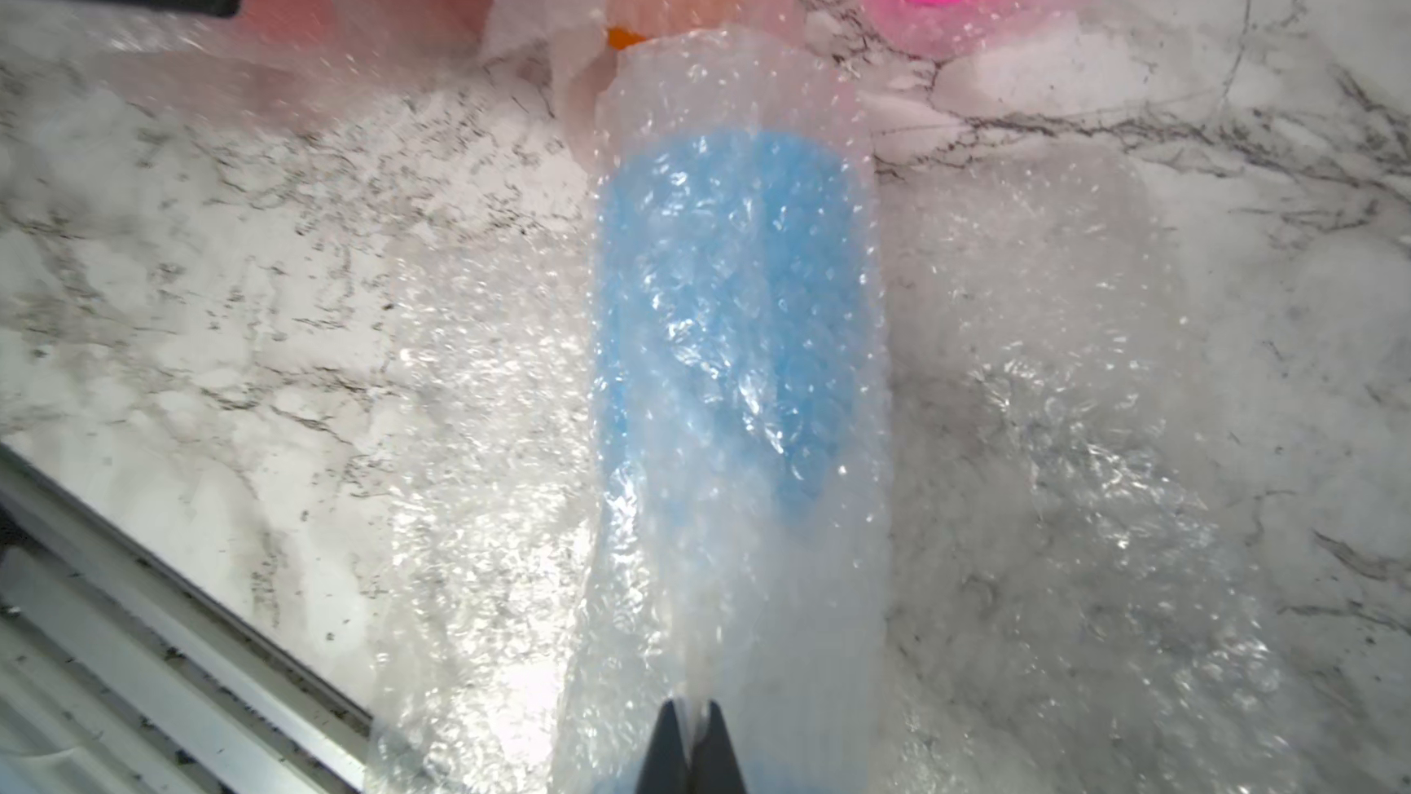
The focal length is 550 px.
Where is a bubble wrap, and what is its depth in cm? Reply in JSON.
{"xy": [1083, 790], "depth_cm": 18.1}
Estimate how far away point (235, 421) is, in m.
0.26
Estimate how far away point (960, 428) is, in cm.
20.5
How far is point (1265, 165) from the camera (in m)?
0.20
